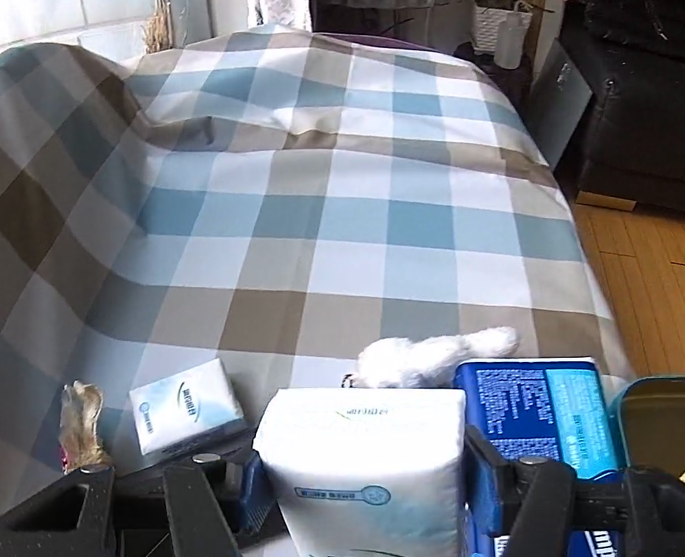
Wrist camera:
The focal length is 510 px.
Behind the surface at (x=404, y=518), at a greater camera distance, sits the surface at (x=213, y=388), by 0.214 m.
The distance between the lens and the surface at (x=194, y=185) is 0.513 m.
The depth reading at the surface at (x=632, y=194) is 1.032 m.
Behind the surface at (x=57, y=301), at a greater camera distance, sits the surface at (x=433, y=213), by 0.123 m.
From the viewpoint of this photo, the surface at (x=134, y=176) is 0.497 m away.
